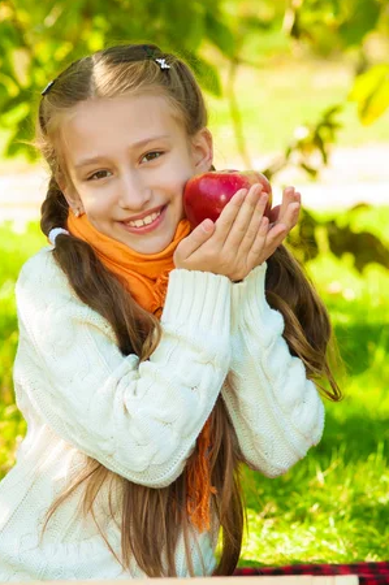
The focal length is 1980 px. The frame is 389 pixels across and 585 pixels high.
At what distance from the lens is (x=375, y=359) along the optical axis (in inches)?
301

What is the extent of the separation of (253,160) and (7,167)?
2.13 meters

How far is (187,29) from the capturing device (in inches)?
266

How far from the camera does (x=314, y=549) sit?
17.4ft

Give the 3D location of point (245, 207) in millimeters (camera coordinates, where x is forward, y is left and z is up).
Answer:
(3483, -90, 150)

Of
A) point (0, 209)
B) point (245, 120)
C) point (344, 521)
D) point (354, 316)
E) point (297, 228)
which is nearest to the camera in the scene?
point (344, 521)

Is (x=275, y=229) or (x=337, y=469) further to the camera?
(x=337, y=469)

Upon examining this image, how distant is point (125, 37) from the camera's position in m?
6.70

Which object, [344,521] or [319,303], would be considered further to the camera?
[344,521]

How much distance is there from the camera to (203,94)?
3941mm

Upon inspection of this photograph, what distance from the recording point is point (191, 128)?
379 cm

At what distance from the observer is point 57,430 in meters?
3.52

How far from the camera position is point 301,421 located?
3.61 meters

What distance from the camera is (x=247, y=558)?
5.23 m

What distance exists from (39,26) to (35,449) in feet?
12.4

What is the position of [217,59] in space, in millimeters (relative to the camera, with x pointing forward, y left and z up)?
(23391, -278, 2769)

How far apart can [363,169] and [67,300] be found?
40.8ft

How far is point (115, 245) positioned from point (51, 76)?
397cm

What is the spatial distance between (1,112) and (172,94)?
321cm

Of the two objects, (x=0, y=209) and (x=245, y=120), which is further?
(x=245, y=120)

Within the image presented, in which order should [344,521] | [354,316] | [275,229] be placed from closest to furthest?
[275,229], [344,521], [354,316]

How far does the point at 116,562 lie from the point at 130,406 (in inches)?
13.0

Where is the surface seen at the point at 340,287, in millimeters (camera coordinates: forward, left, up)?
(9902, -730, 23)
